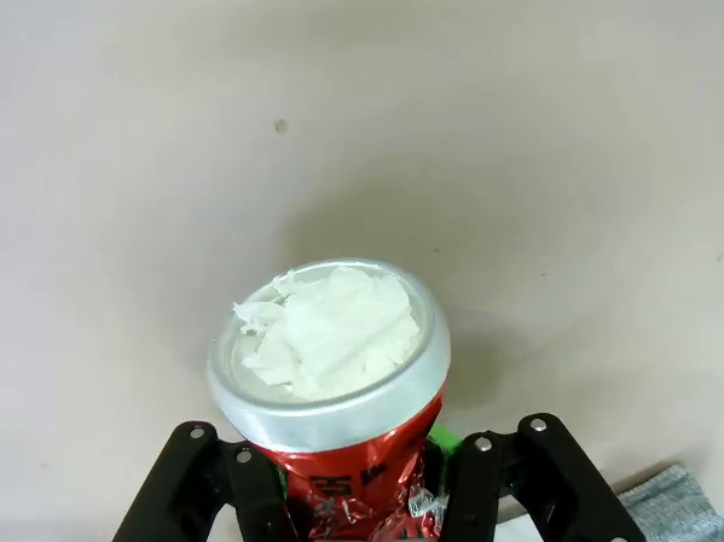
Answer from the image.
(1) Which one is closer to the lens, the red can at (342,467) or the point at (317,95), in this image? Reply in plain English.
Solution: Depth-wise, of the red can at (342,467) and the point at (317,95), the nearer is the red can at (342,467).
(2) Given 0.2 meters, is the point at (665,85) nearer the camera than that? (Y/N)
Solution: Y
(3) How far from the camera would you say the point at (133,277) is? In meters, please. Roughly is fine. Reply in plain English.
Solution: The depth of the point at (133,277) is 0.14 meters.
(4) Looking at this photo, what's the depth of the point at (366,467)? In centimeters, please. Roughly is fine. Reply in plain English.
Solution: Seen from the camera, the point at (366,467) lies at a depth of 9 centimeters.
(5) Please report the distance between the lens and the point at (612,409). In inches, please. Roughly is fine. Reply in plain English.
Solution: Measured from the camera, the point at (612,409) is 7 inches away.
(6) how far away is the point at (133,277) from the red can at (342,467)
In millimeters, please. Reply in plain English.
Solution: A string stretched from the red can at (342,467) to the point at (133,277) would measure 96 millimeters.
